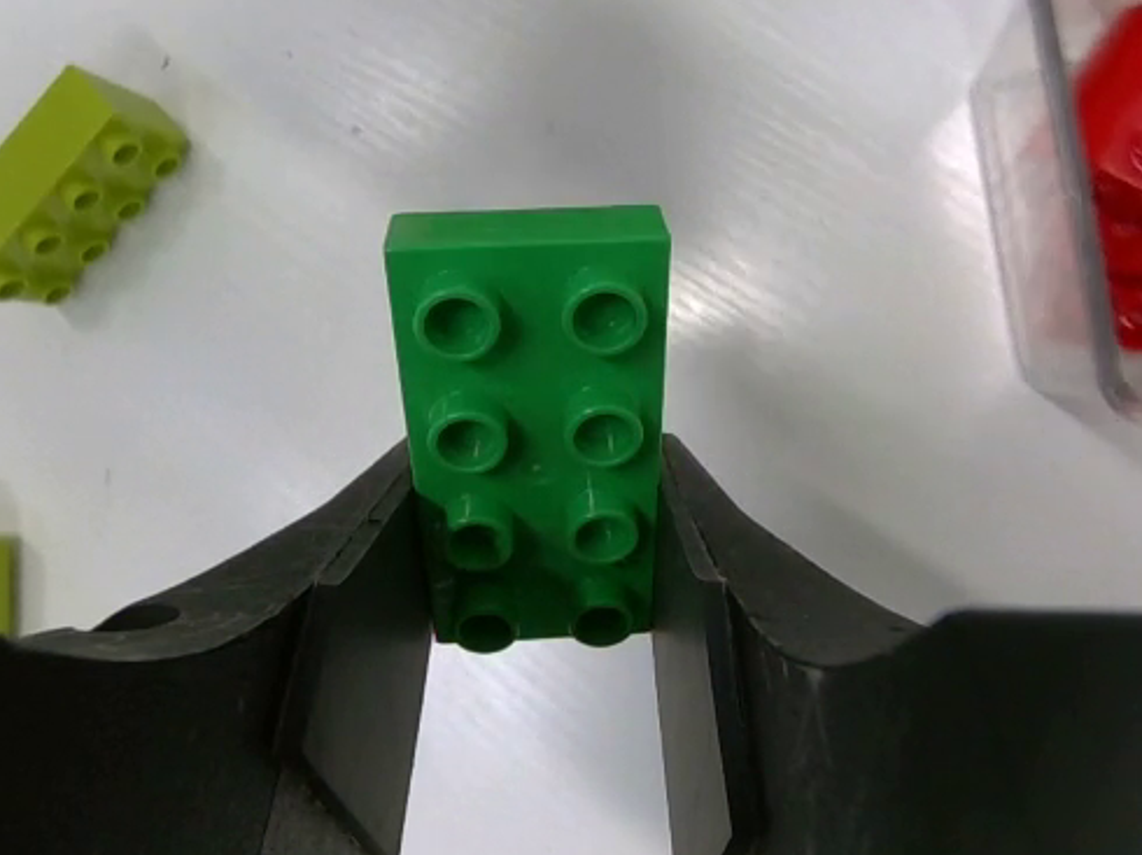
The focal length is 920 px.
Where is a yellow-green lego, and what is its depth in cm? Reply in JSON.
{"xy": [75, 171], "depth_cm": 22.7}
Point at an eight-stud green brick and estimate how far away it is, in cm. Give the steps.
Position in the image: (530, 315)
Edges: (409, 434), (660, 424)
Size in pixels = √((660 - 409)² + (434 - 424)²) = 251 px
Physical size ≈ 3.2 cm
Distance from the camera = focal length × physical size / size in pixels = 920 × 3.2 / 251 = 11.7 cm
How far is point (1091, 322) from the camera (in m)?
0.142
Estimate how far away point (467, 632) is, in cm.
13.1
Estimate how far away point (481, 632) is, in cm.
13.2
